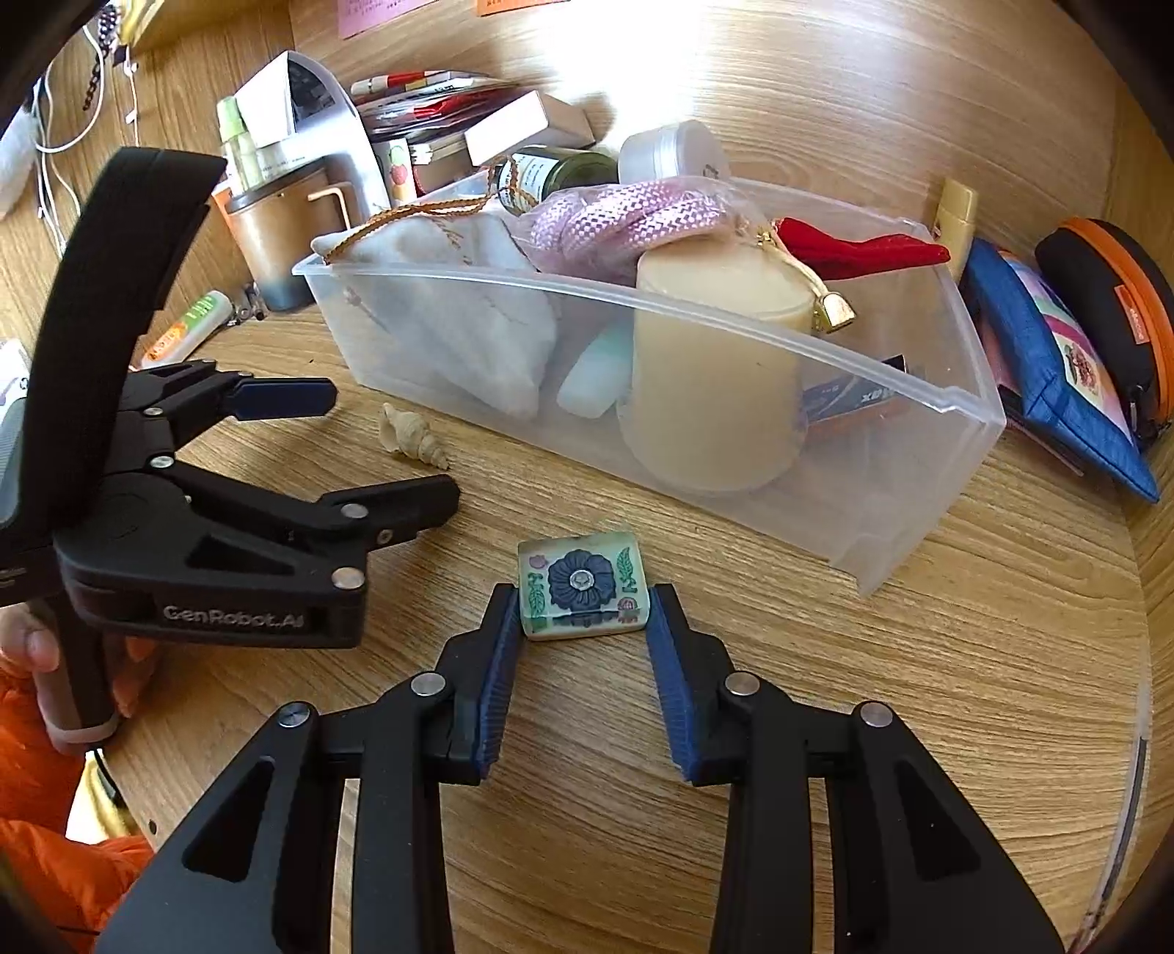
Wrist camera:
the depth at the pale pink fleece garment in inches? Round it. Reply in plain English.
I don't see a pale pink fleece garment.
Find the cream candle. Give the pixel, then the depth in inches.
(705, 368), 4 inches
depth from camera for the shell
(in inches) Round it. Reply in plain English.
7 inches.
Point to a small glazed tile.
(582, 585)
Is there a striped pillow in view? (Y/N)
N
